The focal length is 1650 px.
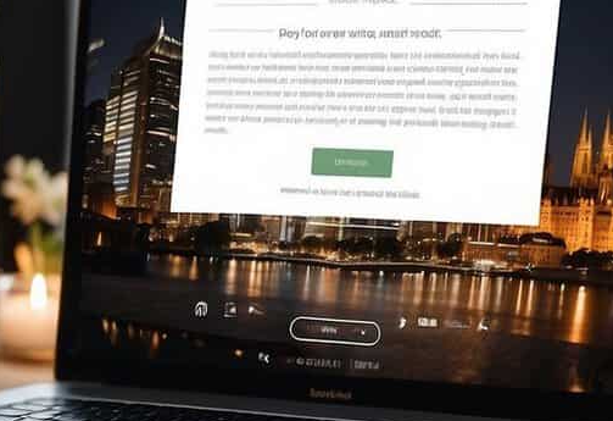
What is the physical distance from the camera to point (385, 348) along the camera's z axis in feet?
3.31

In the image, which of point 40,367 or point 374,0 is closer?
point 374,0

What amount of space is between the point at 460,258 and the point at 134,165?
24 cm

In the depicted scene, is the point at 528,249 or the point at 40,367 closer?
the point at 528,249

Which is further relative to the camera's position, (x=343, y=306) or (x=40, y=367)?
(x=40, y=367)

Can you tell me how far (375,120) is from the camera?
1031mm

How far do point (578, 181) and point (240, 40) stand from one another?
9.6 inches

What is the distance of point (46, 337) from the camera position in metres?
1.30

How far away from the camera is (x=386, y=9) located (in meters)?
1.04

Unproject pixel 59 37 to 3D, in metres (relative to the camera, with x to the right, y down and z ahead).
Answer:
(-0.44, -0.31, 2.92)

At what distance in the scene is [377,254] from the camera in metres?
1.02

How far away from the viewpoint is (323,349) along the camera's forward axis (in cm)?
103

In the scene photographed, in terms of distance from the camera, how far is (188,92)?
109cm

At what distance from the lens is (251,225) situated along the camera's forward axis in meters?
1.06

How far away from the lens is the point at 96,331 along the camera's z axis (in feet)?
3.60

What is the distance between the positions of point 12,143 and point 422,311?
2.06 meters

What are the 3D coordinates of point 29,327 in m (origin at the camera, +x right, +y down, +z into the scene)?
(-0.22, 0.09, 1.30)

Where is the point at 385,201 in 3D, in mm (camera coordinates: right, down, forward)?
(49, -5, 1024)

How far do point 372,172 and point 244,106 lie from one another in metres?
0.10

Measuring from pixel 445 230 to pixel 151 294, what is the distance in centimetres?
21

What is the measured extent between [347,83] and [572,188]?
159mm
